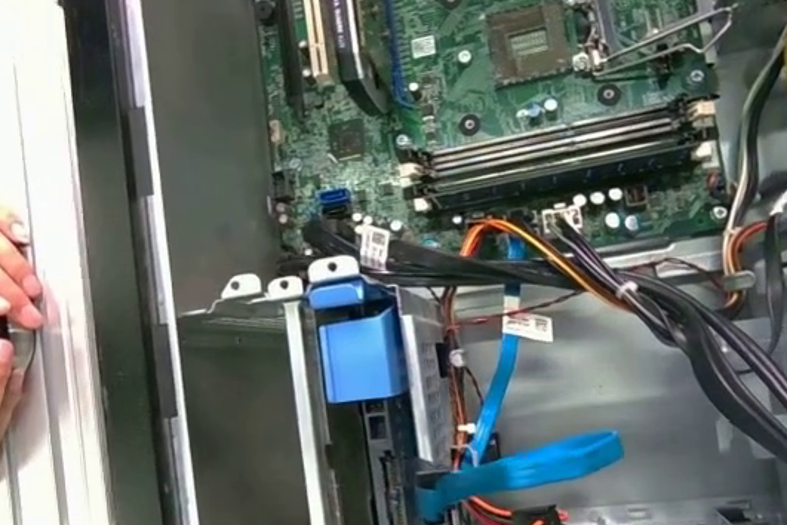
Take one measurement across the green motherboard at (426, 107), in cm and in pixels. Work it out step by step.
True size ~ 24.6 cm
Edges: (268, 113), (707, 99)
Apparent size = sqrt((707 - 268)**2 + (113 - 99)**2) = 439 px
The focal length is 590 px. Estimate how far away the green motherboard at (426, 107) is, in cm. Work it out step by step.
Depth = focal length * true size / apparent size = 590 * 24.6 / 439 = 33.1 cm
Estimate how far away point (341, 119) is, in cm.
35.0
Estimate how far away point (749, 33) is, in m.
0.296
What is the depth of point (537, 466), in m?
0.162
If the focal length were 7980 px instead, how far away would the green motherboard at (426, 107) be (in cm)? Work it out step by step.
Depth = focal length * true size / apparent size = 7980 * 24.6 / 439 = 447.2 cm
